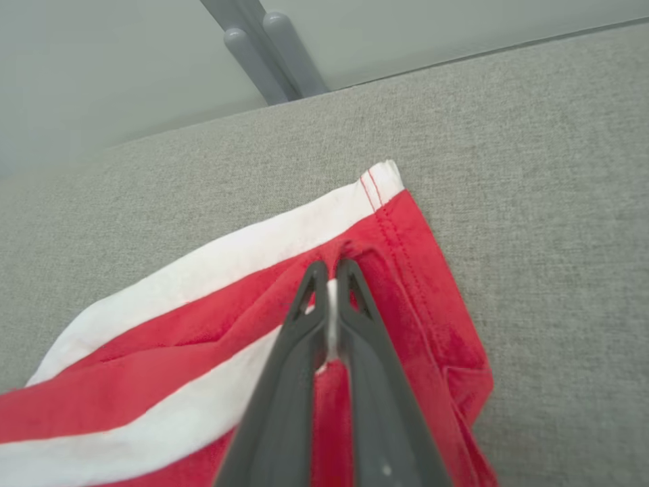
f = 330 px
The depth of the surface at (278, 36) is 0.473 m.
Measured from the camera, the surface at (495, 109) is 0.176 m away.
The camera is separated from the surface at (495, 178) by 0.158 m.
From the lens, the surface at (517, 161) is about 0.159 m away.
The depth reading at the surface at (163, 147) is 0.263 m.
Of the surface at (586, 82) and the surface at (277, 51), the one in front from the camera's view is the surface at (586, 82).
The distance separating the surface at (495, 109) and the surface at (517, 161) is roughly 0.037 m.
